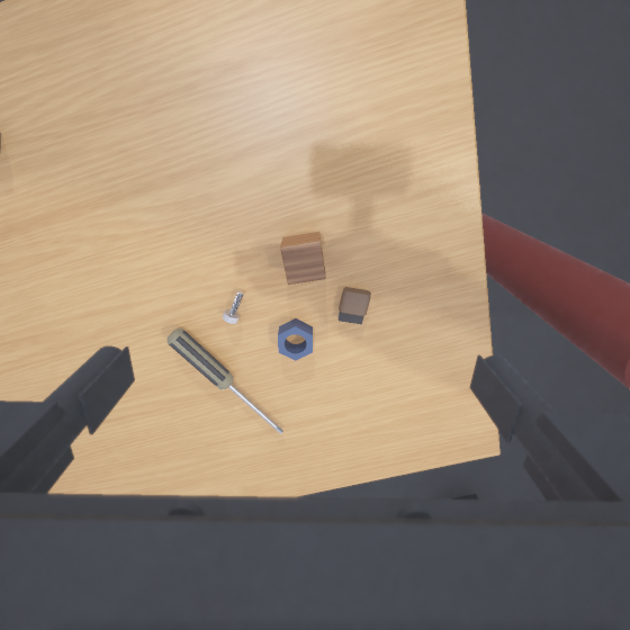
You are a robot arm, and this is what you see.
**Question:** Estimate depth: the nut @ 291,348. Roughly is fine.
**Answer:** 14 in

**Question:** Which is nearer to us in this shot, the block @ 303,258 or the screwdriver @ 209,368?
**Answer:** The block

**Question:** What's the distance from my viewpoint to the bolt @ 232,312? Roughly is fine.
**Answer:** 13 in

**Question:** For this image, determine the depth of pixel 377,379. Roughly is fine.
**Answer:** 15 in

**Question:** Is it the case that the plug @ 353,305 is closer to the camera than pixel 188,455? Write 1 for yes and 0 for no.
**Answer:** 1

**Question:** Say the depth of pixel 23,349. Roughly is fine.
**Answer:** 14 in

